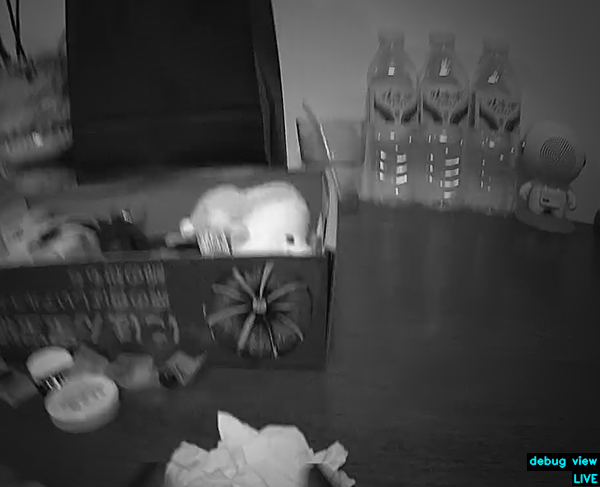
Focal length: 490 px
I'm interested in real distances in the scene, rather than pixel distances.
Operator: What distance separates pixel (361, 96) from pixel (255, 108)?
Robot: 16.4 cm
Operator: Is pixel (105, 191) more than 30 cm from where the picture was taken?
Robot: yes
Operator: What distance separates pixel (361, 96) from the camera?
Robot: 61.5 cm
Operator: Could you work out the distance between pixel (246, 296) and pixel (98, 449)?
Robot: 11.0 cm
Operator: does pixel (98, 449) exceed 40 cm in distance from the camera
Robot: no
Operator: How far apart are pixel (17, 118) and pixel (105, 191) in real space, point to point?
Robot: 22.6 cm
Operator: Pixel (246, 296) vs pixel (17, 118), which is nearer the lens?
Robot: pixel (246, 296)
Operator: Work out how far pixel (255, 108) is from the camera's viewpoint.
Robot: 52.0 cm
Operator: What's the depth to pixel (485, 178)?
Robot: 58.5 cm
